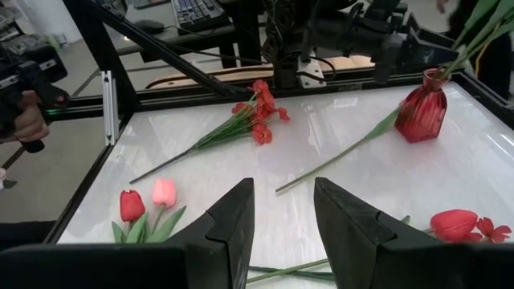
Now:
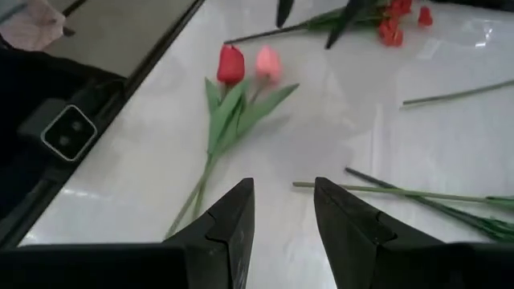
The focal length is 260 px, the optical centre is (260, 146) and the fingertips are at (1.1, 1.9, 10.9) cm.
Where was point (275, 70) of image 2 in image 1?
[171, 196]
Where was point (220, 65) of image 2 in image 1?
[121, 209]
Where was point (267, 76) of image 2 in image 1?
[163, 204]
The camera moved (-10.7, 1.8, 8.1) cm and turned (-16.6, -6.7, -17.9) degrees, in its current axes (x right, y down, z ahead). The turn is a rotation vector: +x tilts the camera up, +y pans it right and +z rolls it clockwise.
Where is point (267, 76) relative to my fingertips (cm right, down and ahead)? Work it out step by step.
Same point in image 1: (163, 204)
Lens distortion: small
With the camera's turn undone = (163, 204) rotated by (16.6, 6.7, 17.9) degrees = (196, 102)
Parallax in x = 196 − 267 = -71 px
Pixels from centre = 196 − 260 = -64 px
Depth = (focal length × move right − pixels from centre × move ahead) / parallax = (260 × (-10.7) − (-64) × 8.1) / (-71) = (-2782 − (-518.4)) / (-71) = -2263.6 / (-71) = 31.9 cm
Right of the camera = (x − centre x) × depth / focal length = (267 − 260) × 31.9 / 260 = 0.9 cm
Down from the camera = (y − centre y) × depth / focal length = (76 − 146) × 31.9 / 260 = -8.6 cm
Offset = (right, down, depth) − fingertips = (0.9, -8.6, 31.9) − (1.1, 1.9, 10.9) = (-0.2, -10.5, 21.0) cm
Would closing now pinch that exact spot? no
